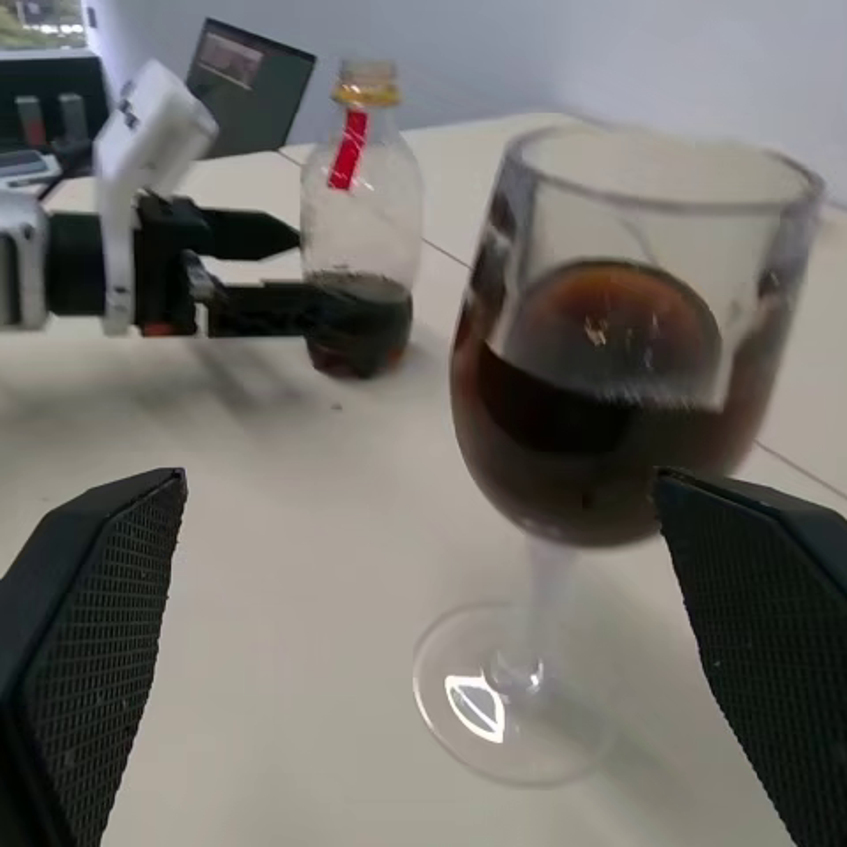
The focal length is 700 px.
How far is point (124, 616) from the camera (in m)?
0.079
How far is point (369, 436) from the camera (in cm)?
34.9
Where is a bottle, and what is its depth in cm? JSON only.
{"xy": [362, 184], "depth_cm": 33.9}
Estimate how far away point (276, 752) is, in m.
0.218
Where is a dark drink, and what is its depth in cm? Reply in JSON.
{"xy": [362, 334], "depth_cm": 37.3}
